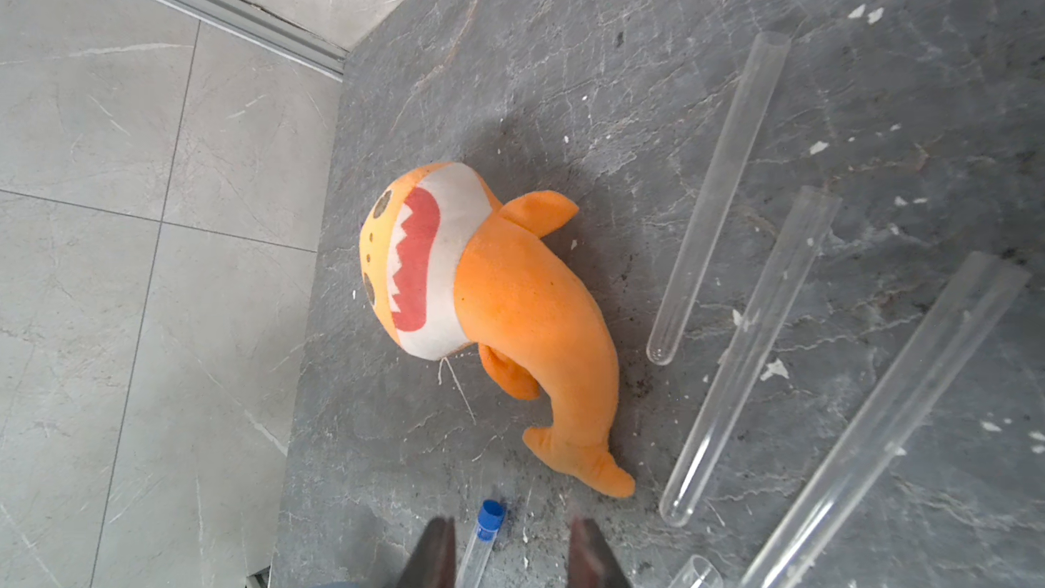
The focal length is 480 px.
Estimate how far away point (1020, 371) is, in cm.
14.9
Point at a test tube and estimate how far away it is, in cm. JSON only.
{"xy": [764, 66], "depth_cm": 21.4}
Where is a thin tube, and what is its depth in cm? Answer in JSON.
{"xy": [816, 206], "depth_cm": 19.4}
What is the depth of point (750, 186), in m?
0.221
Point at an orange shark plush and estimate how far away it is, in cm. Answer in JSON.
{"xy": [464, 280], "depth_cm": 26.0}
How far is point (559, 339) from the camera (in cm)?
23.9
